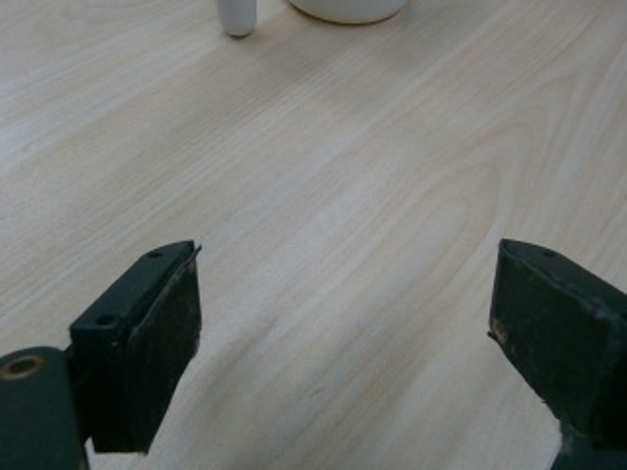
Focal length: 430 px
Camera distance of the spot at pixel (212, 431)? about 0.112 m
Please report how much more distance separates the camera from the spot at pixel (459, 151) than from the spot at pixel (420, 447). about 0.057 m
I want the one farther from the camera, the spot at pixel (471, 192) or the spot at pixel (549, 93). the spot at pixel (549, 93)
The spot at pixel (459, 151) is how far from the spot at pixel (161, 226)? about 0.117 m
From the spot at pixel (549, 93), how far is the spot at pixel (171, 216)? about 0.174 m
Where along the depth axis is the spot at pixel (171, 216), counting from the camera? about 0.146 m
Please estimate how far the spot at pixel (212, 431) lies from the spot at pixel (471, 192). about 0.120 m
